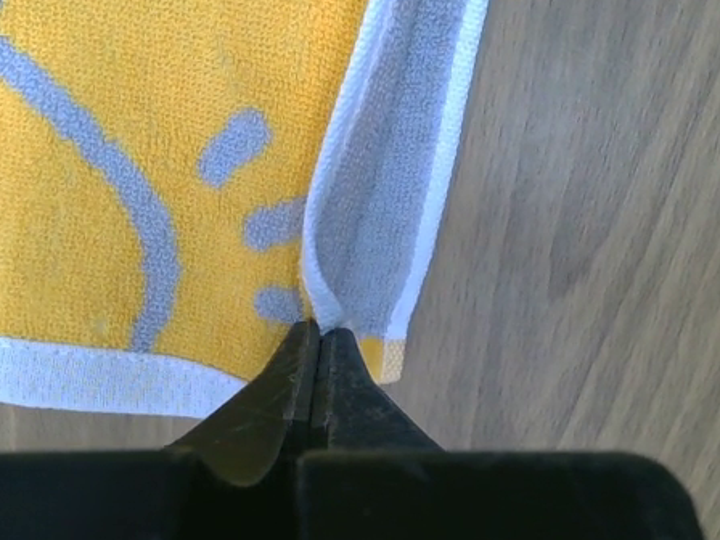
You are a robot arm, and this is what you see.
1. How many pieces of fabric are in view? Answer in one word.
One
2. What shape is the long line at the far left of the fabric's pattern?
A curved arc
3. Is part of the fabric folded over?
Yes, its right-hand edge is folded over.
4. From where the camera is, is the spot at pixel [571, 539] the more distant one compared to the towel at [135, 82]? Write 1 for yes and 0 for no.
0
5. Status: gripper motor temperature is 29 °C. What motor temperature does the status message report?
The gripper motor temperature is 29 °C.
6. I'd like the distance from the camera to the spot at pixel [417, 317]. Roughly is fine.
0.17 m.
7. Depth estimate for the spot at pixel [656, 44], please. Roughly is fine.
0.14 m.
